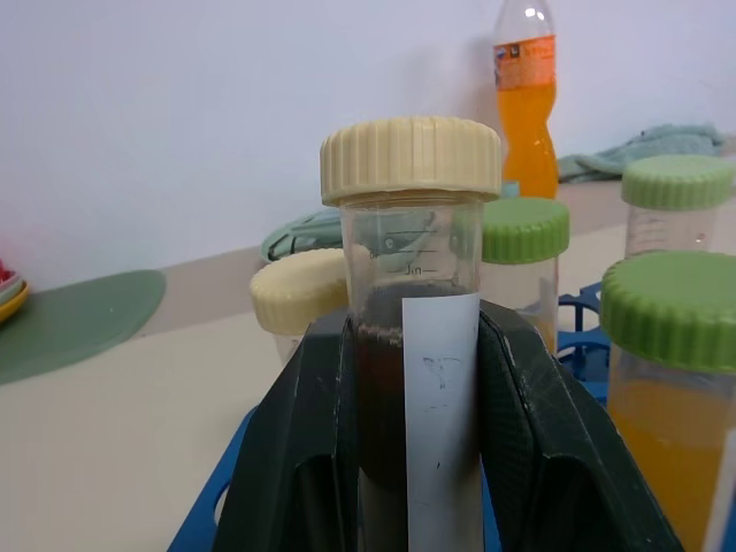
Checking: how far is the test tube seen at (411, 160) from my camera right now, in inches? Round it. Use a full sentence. Relative to the camera, the test tube seen at (411, 160) sits at a depth of 3 in.
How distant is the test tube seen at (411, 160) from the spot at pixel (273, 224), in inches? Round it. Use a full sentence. The vector from the spot at pixel (273, 224) to the test tube seen at (411, 160) has a length of 19 in.
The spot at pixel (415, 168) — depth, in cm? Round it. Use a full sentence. The range from the camera to the spot at pixel (415, 168) is 7 cm.
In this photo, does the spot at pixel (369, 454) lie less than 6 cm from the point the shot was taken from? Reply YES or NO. NO
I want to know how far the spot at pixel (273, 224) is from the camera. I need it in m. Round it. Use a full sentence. The camera is separated from the spot at pixel (273, 224) by 0.55 m.
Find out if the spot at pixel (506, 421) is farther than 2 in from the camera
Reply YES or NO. YES
